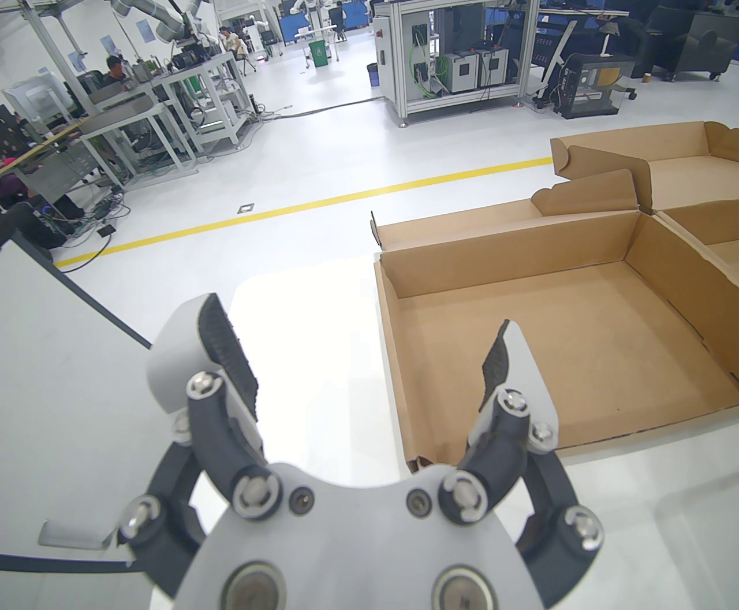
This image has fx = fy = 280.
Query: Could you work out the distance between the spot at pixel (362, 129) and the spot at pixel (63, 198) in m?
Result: 3.27
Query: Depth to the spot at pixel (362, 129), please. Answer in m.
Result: 2.80
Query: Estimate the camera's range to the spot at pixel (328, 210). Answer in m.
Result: 1.92
